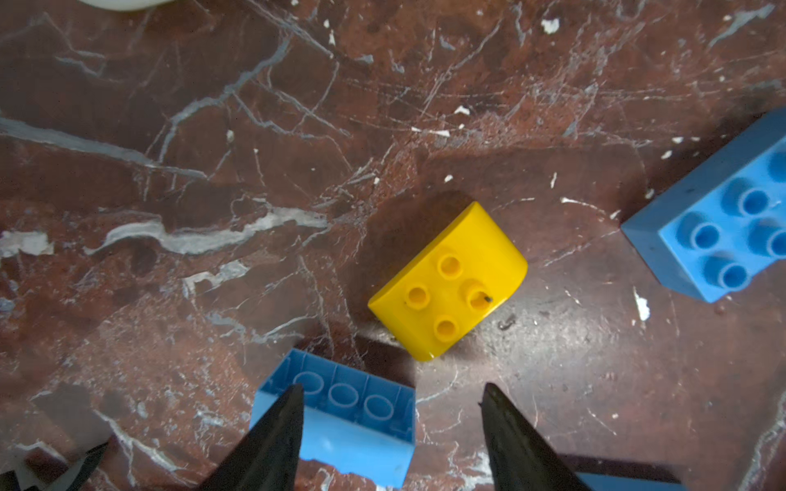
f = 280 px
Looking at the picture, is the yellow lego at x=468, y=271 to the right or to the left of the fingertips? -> right
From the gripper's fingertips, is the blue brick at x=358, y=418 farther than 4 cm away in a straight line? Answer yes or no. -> no
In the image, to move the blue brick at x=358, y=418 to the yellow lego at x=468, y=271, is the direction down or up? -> up
